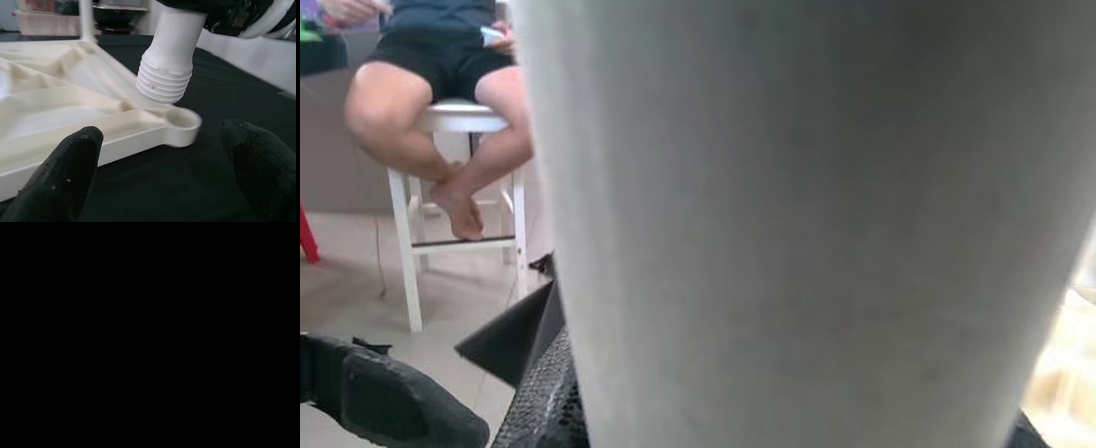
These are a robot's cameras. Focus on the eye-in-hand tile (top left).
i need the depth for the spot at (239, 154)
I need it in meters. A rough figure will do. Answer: 0.08
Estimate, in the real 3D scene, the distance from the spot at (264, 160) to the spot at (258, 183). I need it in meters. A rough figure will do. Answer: 0.01
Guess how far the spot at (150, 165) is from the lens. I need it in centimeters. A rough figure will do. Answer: 26
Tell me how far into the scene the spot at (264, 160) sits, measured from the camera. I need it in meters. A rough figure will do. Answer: 0.07
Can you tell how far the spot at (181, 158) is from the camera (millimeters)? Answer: 272
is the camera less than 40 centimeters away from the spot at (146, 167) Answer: yes
